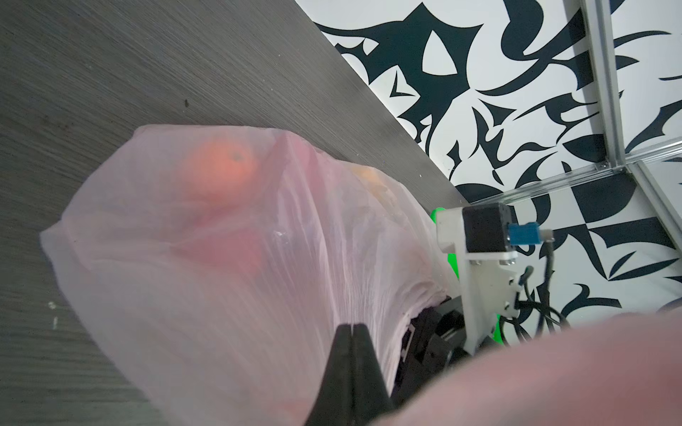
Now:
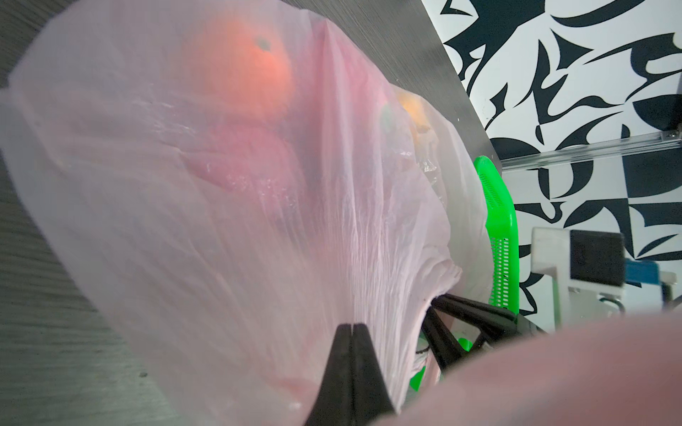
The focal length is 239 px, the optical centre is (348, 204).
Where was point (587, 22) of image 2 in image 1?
[505, 91]
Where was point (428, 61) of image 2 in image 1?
[384, 134]
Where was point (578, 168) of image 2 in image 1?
[538, 202]
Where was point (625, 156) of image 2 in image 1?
[573, 187]
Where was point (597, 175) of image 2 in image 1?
[555, 206]
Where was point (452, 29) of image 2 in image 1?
[402, 106]
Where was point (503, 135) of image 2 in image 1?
[466, 181]
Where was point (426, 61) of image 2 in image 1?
[383, 135]
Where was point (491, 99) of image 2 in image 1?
[448, 154]
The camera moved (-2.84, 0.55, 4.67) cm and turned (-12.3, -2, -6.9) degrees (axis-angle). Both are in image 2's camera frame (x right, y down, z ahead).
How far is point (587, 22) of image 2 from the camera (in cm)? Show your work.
Same point in image 1: (505, 91)
Lens distortion: small, but non-square pixels can throw off triangulation
Depth: about 48.1 cm
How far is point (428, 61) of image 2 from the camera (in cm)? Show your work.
Same point in image 1: (384, 134)
Lens distortion: small, but non-square pixels can throw off triangulation
Depth: about 48.0 cm
